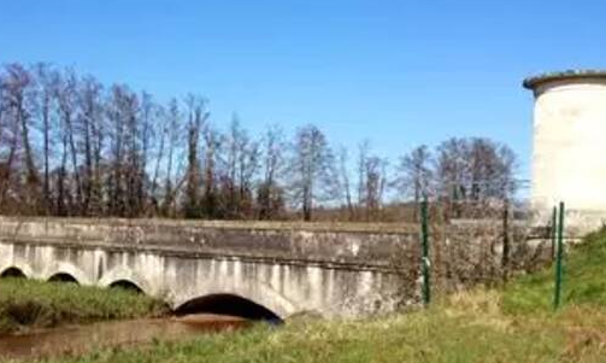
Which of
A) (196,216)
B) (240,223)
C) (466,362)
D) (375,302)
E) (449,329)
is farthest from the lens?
(196,216)

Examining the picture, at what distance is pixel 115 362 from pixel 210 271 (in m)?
14.6

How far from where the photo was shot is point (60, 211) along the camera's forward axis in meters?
55.4

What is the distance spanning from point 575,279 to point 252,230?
32.0 feet

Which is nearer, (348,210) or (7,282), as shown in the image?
(7,282)

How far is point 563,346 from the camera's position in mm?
10528

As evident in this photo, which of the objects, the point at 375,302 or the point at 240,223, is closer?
the point at 375,302

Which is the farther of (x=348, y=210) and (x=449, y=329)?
(x=348, y=210)

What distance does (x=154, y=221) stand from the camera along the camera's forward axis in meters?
27.8

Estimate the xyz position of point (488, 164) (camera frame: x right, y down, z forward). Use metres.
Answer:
(12.31, -1.12, 61.19)

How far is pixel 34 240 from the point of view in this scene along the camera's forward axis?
3278 cm

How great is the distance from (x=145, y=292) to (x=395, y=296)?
440 inches

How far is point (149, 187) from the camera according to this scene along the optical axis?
55.7 metres

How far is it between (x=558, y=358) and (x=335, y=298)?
1101 cm

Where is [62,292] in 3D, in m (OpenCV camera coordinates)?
(-7.28, 3.35, 27.09)

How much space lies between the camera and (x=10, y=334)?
77.2 ft

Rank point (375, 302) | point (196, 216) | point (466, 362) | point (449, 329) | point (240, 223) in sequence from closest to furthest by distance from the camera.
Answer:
1. point (466, 362)
2. point (449, 329)
3. point (375, 302)
4. point (240, 223)
5. point (196, 216)

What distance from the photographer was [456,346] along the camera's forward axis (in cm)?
1052

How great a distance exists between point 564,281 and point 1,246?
81.4 feet

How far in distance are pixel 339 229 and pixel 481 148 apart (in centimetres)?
4603

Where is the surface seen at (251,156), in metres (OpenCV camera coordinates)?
(-3.18, -1.55, 55.61)

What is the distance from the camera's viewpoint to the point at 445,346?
415 inches

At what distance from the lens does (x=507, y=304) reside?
47.4ft
